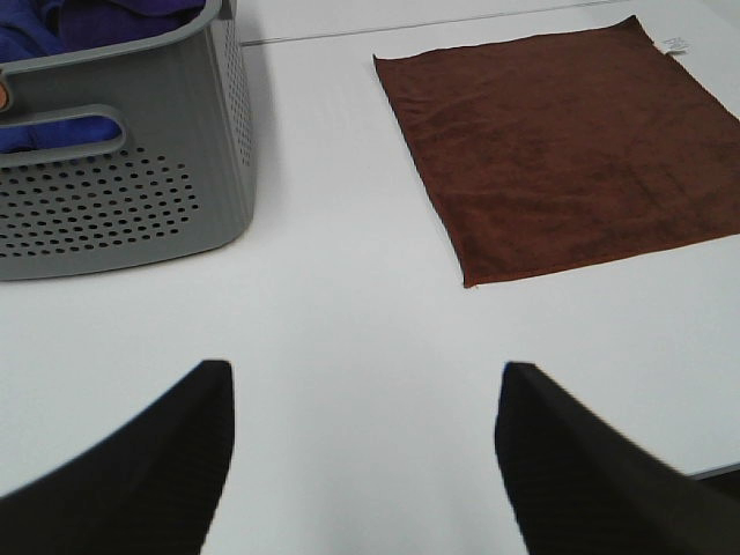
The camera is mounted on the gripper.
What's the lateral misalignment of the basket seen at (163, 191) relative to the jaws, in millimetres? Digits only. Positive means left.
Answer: 143
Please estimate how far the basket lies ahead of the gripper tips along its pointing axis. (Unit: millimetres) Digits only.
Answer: 304
